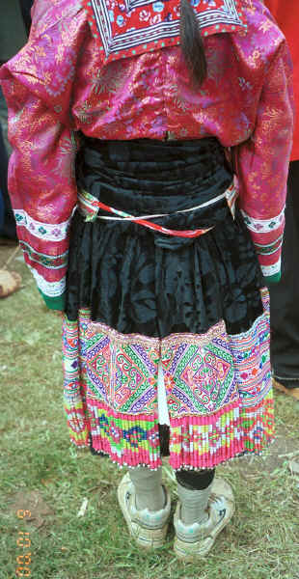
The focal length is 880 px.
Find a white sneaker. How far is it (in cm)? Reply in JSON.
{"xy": [206, 530], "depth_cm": 194.7}
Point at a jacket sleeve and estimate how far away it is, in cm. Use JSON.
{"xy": [267, 166], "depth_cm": 155.8}
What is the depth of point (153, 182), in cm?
153.5
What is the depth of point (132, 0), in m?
1.41
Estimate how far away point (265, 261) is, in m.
1.71
